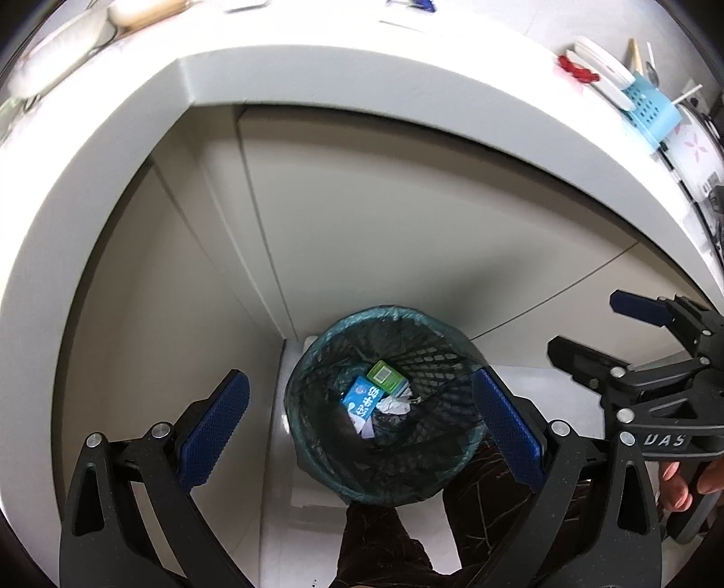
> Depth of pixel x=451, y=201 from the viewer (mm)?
About 206 mm.
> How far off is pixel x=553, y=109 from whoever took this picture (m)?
Close to 0.102 m.
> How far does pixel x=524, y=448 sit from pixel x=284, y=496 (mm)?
It's about 837 mm.
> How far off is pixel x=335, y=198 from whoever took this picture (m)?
It's about 0.220 m away.
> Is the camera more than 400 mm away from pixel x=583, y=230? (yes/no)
no
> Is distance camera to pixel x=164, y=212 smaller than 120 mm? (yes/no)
no
